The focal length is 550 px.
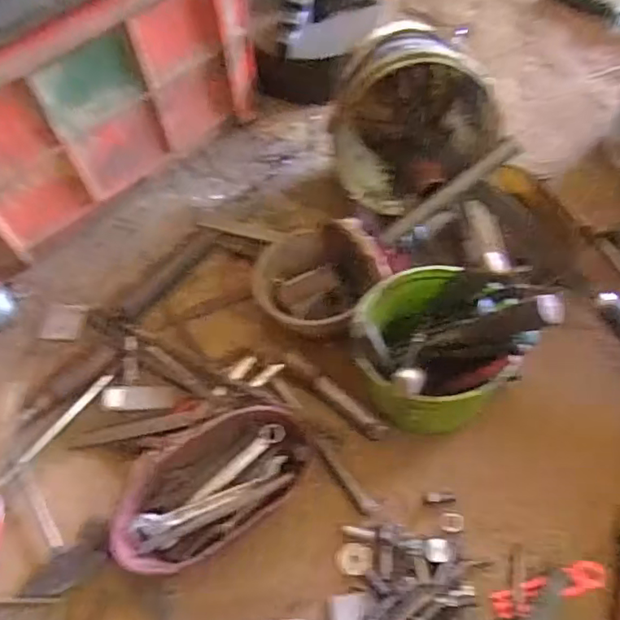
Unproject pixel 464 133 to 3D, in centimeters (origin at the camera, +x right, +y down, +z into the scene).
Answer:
(20.8, -23.8, 74.4)

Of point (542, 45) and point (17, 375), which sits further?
point (542, 45)

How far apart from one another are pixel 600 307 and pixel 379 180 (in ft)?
1.047

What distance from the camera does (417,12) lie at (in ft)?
3.248

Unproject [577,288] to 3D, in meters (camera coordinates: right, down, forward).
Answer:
(0.316, -0.025, 0.653)

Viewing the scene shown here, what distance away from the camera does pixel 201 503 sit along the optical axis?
0.567 m

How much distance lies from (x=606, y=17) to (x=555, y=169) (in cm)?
34.7

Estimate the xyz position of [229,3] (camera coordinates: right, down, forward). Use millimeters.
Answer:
(-104, -398, 719)

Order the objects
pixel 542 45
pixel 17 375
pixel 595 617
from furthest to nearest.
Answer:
pixel 542 45 > pixel 17 375 > pixel 595 617

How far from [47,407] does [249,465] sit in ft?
0.834

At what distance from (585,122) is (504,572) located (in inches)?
25.36

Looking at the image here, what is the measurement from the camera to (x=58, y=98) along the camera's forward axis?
0.641m

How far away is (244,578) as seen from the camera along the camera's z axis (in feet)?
1.831

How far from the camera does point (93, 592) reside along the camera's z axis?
22.05 inches

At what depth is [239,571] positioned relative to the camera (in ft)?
1.836

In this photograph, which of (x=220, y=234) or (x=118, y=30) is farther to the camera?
(x=220, y=234)

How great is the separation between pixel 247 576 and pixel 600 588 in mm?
346

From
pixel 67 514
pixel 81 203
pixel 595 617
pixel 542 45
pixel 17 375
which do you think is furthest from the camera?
pixel 542 45

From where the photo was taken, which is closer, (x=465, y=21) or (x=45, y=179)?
(x=45, y=179)

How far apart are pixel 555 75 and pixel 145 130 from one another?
2.094 feet

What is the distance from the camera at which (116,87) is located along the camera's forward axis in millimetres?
686

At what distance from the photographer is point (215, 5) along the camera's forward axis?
0.701 meters

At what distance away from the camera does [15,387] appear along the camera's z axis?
25.77 inches
